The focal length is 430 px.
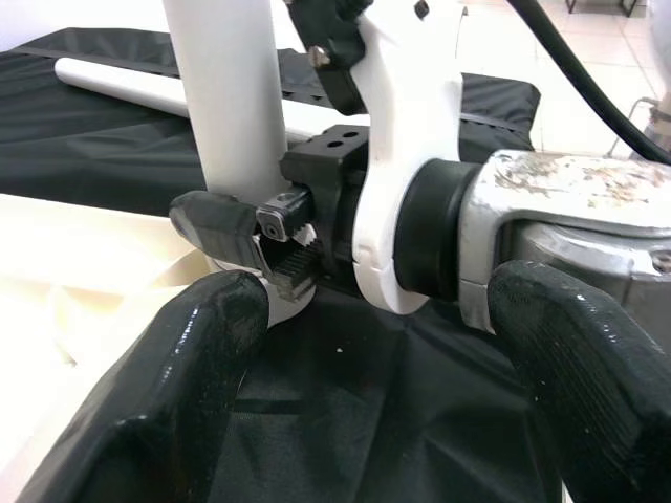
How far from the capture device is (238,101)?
6.09 inches

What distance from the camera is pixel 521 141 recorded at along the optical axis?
359 millimetres

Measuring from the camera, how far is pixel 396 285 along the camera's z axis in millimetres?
137

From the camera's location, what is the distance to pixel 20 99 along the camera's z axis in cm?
39.2

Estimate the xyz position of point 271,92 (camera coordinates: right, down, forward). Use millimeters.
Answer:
(-26, -59, 161)

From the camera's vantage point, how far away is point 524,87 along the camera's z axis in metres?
0.436

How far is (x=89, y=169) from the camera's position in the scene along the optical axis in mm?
300

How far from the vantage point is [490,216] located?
108mm

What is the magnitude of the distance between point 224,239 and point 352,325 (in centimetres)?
9.0

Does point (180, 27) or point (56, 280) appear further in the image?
point (56, 280)

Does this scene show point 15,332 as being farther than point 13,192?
No

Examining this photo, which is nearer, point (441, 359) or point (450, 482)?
point (450, 482)

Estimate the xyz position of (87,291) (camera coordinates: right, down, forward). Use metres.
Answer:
(-0.124, 0.021, 0.209)

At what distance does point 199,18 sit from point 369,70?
66 millimetres

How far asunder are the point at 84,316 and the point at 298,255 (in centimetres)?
12.5

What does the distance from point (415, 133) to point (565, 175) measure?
0.041 meters

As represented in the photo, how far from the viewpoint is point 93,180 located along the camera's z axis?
29.2 centimetres
